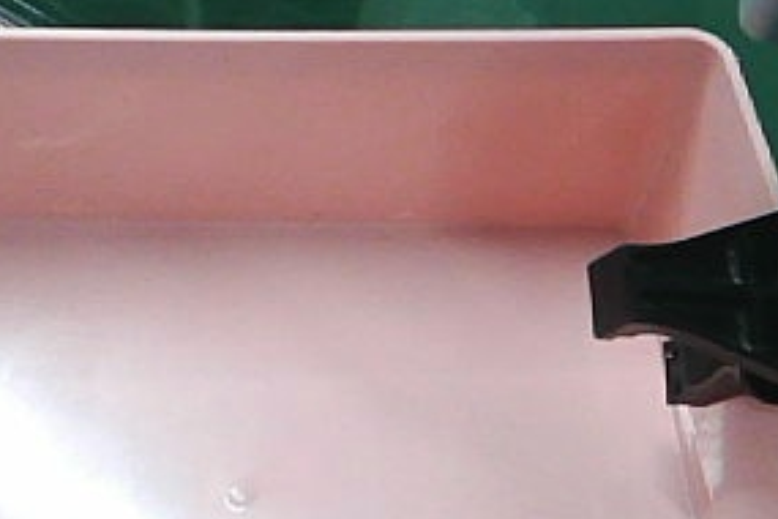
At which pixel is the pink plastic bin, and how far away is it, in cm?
(200, 430), 45.7 cm
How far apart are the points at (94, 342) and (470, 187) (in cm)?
14.8
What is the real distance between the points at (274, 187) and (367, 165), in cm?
3.7
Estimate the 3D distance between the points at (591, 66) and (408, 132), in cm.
6.8
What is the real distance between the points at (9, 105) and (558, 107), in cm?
18.7
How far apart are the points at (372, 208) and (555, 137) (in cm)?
7.5
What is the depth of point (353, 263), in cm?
50.2
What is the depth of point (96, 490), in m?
0.441
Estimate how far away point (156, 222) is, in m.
0.505
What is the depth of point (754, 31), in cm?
34.6
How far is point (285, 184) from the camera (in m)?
0.496
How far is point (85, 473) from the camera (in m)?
0.446
